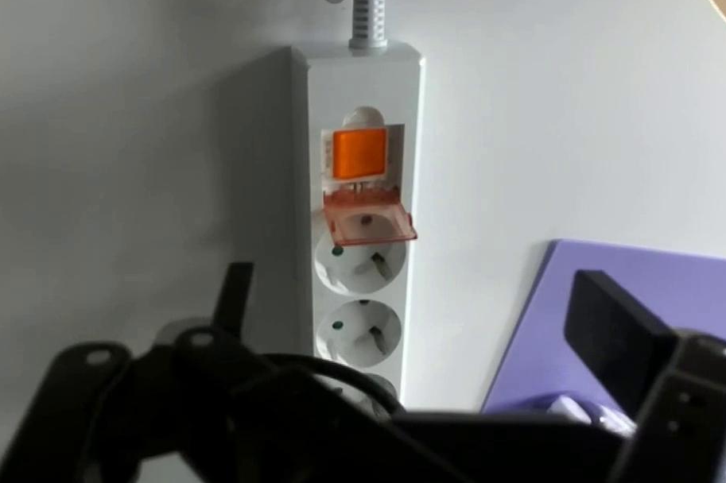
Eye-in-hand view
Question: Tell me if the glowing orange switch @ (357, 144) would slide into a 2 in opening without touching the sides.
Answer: yes

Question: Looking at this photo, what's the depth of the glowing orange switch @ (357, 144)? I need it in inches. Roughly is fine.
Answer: 9 in

